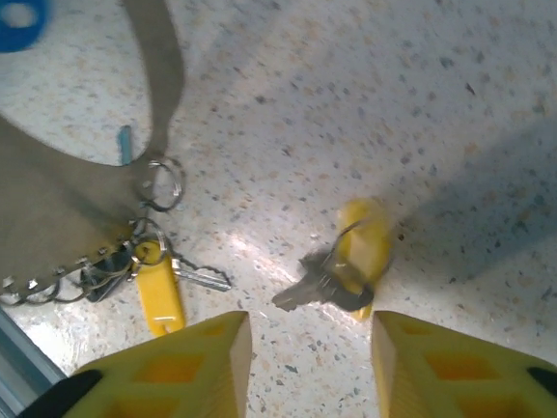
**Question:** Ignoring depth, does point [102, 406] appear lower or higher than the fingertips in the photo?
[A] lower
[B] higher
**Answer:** A

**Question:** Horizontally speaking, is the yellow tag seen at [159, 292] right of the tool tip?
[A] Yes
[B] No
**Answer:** B

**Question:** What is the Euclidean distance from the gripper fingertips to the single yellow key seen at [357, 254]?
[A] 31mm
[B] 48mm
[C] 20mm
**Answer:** B

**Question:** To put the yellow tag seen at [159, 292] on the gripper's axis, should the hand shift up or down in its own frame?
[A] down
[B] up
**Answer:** A

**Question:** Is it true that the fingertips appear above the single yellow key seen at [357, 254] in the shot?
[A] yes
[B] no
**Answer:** B

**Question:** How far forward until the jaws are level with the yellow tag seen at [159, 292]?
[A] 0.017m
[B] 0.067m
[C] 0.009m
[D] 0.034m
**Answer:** B

